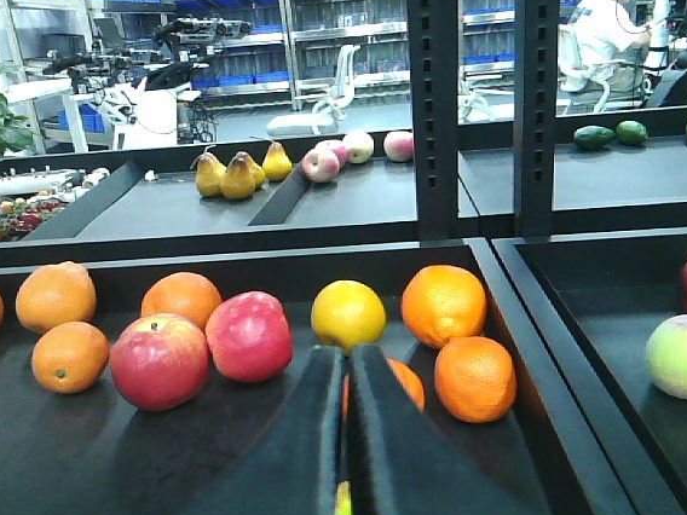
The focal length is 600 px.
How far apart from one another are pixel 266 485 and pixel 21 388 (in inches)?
27.86

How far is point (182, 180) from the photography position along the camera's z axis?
1.50 meters

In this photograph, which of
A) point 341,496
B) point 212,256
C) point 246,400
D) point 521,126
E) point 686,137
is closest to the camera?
point 341,496

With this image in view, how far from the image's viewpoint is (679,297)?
71.2cm

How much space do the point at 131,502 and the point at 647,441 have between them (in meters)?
0.41

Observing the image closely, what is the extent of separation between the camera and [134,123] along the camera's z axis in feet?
10.96

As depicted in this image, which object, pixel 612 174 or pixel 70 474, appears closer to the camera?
pixel 70 474

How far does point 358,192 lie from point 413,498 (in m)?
1.21

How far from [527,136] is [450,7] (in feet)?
0.60

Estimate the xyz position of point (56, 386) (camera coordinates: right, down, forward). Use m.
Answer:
(-0.299, 0.134, 0.635)

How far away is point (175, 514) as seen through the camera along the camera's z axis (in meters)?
0.07

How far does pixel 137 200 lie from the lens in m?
1.37

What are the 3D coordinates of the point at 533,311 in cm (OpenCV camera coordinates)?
(19.0, 5.4, 60.3)

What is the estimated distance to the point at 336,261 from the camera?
2.614 feet

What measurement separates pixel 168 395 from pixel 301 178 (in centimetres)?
81.9

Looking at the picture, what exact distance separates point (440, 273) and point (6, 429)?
0.47m

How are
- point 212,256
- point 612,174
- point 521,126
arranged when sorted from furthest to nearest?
point 612,174 → point 212,256 → point 521,126

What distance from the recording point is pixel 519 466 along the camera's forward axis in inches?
19.58

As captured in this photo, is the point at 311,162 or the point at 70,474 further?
the point at 311,162

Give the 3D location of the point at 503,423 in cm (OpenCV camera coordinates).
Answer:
(14.4, 14.9, 54.6)

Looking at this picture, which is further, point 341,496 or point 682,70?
point 682,70

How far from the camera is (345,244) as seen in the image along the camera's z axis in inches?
35.55

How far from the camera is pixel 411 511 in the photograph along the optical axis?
0.215 feet
